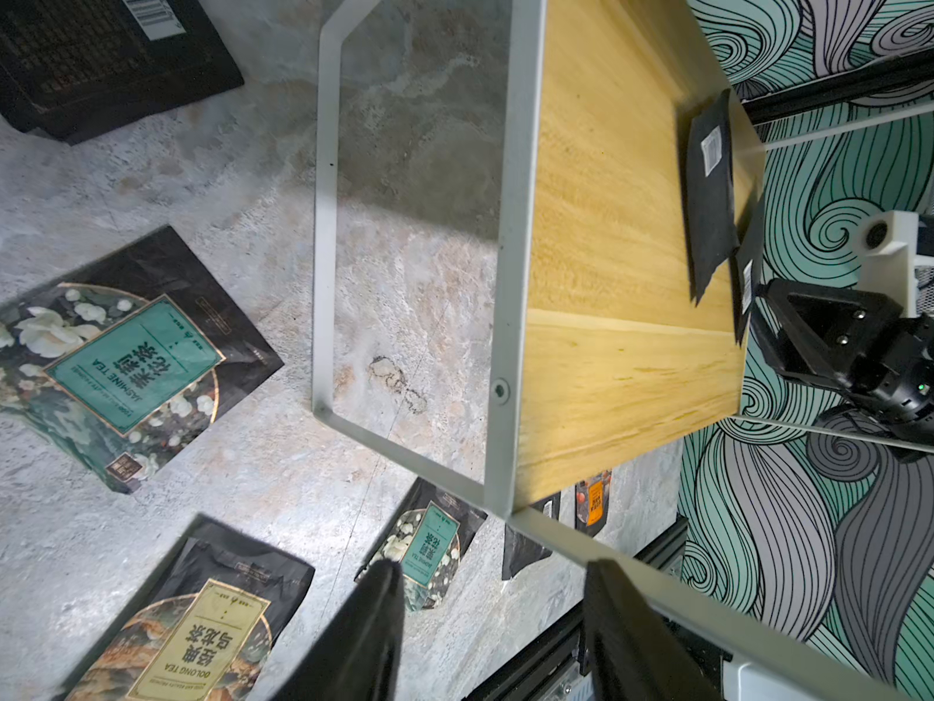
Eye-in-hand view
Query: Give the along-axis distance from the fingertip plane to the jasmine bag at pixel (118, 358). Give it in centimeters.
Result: 8.9 cm
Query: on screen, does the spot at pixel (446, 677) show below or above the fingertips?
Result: Below
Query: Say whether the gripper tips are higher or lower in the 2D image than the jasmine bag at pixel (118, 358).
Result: Lower
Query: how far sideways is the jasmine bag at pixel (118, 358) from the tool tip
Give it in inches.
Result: Left by 6.4 in
